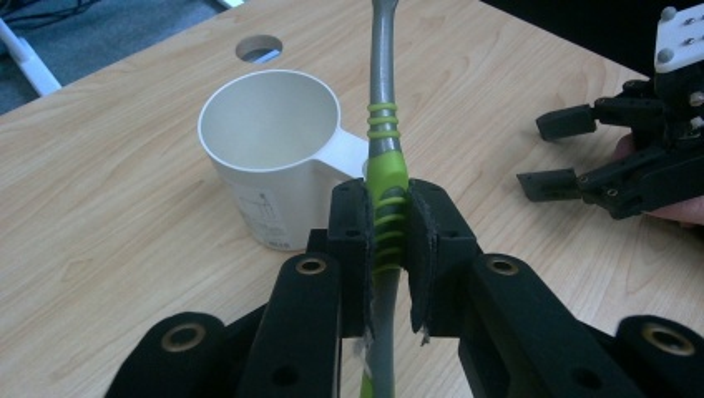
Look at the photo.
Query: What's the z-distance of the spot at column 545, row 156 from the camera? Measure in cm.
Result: approximately 30.7 centimetres
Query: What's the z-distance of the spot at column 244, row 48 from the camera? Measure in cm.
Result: approximately 39.4 centimetres
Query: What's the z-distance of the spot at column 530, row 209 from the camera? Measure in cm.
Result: approximately 27.7 centimetres
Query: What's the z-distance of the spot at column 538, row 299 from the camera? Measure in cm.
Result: approximately 6.3 centimetres
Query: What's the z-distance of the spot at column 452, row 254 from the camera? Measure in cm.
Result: approximately 7.8 centimetres
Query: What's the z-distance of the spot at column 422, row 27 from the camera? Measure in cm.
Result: approximately 40.7 centimetres
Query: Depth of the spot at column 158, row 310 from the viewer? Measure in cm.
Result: approximately 23.0 centimetres
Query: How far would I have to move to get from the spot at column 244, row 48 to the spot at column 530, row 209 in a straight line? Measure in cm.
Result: approximately 33.0 centimetres
